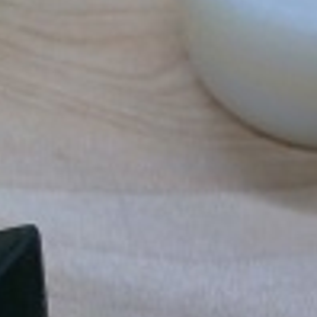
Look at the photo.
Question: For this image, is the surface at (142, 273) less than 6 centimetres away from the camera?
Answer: nope

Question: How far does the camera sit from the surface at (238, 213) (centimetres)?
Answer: 14.2 centimetres

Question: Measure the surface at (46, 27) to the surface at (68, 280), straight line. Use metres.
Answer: 0.070 metres

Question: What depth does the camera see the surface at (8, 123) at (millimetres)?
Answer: 164 millimetres

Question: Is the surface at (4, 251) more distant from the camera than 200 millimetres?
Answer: nope

